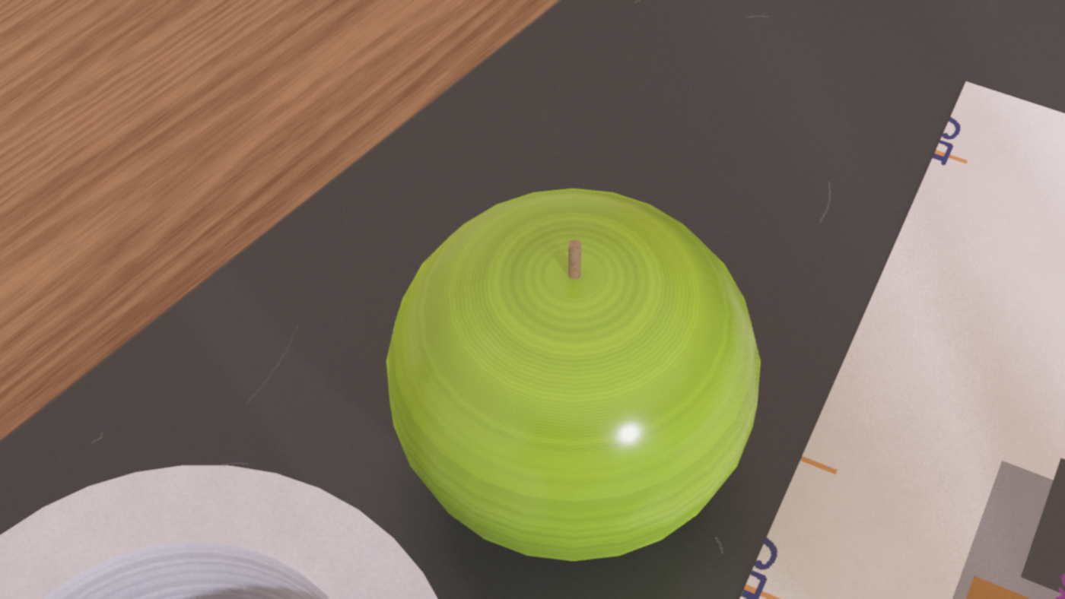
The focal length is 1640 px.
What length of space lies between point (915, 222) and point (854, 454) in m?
0.073

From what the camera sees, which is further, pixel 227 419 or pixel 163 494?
pixel 227 419

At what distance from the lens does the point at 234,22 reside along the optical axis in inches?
68.10

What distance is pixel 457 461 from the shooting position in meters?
0.331

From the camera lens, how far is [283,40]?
5.623 feet

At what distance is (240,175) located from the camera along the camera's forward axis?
1612 mm

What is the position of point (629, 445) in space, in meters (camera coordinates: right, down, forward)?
(0.019, 0.029, 0.322)

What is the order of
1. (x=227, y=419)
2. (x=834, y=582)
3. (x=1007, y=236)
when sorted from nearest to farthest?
(x=834, y=582) < (x=227, y=419) < (x=1007, y=236)

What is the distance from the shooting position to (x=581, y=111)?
1.477 ft

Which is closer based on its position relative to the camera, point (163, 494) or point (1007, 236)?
point (163, 494)

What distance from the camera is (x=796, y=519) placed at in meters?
0.378

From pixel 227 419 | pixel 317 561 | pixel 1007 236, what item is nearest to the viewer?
pixel 317 561

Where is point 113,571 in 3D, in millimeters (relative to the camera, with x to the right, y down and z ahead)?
(-83, 54, 327)

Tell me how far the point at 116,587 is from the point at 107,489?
0.020 m

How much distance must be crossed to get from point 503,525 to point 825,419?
96 millimetres

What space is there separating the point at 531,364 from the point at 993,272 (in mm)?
153

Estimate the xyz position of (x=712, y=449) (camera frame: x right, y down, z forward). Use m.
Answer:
(0.036, 0.030, 0.333)

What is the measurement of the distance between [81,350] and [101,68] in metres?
0.347

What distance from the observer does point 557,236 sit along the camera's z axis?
0.335 meters

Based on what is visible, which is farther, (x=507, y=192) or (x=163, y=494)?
(x=507, y=192)

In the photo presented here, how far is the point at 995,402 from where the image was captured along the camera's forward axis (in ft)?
1.297

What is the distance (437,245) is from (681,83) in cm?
8.6

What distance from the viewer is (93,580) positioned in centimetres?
32.6
